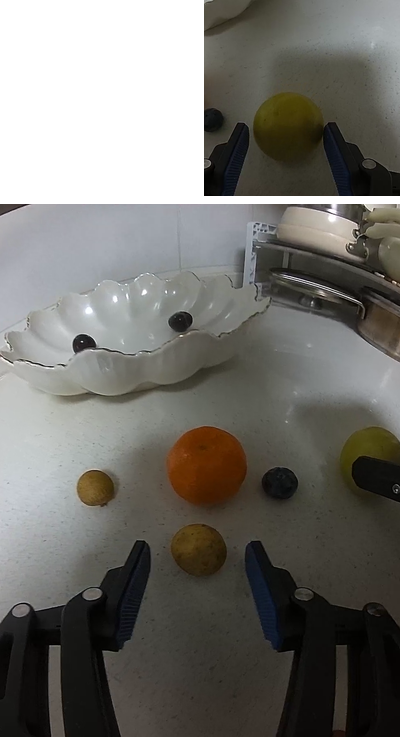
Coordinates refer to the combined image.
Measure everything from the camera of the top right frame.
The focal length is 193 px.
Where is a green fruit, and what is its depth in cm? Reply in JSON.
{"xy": [286, 125], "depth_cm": 10.9}
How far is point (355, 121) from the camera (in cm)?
14.6
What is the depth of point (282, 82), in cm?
17.7
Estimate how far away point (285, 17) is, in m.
0.230
